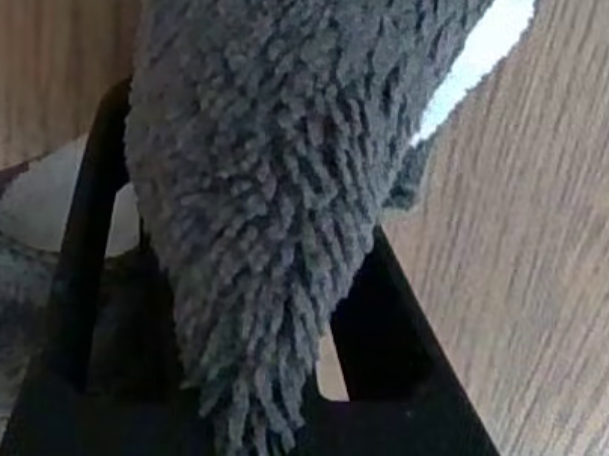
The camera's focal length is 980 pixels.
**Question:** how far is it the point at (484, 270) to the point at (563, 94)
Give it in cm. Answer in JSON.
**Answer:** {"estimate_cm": 5.6}

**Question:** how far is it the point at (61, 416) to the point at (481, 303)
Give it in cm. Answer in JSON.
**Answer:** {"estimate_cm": 23.8}

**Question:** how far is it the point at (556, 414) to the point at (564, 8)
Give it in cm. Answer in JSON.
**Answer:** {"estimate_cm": 14.3}

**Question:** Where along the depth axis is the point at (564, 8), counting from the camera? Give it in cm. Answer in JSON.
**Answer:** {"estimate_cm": 27.5}

